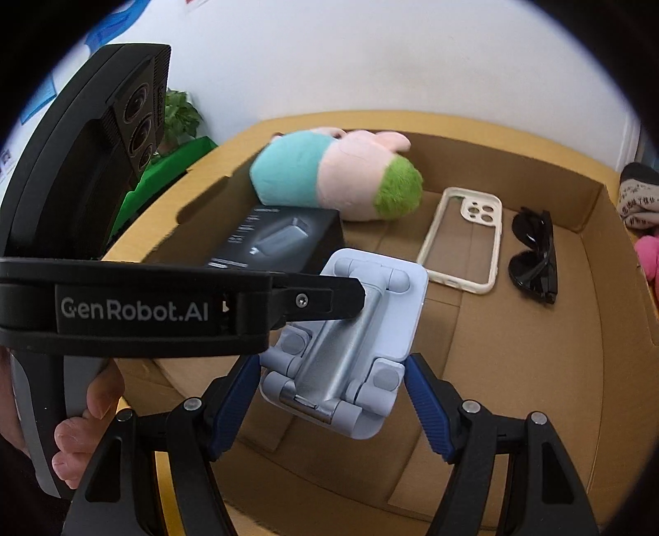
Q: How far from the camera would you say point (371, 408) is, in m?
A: 0.102
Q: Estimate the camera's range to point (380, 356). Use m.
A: 0.114
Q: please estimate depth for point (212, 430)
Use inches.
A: 2.6
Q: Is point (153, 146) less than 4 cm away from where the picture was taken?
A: No
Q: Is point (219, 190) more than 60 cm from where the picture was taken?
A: No
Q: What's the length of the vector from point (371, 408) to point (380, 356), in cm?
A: 2.5
